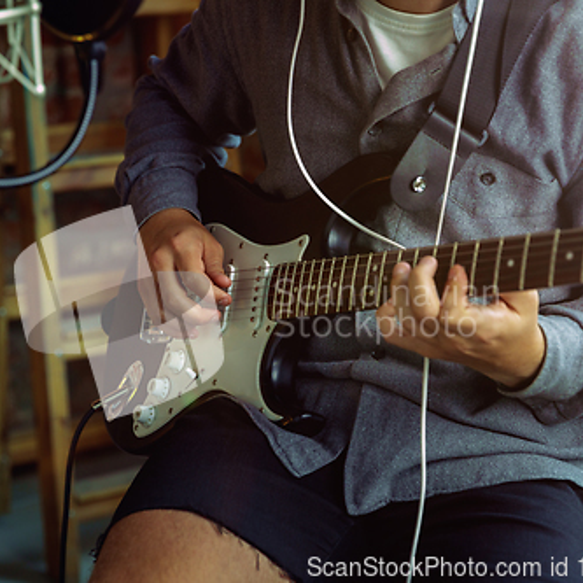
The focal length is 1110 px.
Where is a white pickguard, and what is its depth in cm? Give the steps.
Location: (223, 345)
Opposite edges: (144, 436), (305, 235)
Span in pixels = sqrt((305 - 144)^2 + (436 - 235)^2) = 258 px
Actual span ≈ 26.1 cm
Distance = focal length * actual span / span in pixels = 1110 * 26.1 / 258 = 112.3 cm
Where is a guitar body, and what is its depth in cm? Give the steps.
Location: (244, 323)
Opposite edges: (121, 445), (359, 158)
Span in pixels = sqrt((359 - 121)^2 + (445 - 158)^2) = 373 px
Actual span ≈ 37.8 cm
Distance = focal length * actual span / span in pixels = 1110 * 37.8 / 373 = 112.5 cm
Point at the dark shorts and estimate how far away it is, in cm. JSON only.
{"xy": [373, 540], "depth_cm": 100.5}
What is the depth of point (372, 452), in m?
1.028
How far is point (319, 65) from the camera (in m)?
1.135
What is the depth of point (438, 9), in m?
1.064
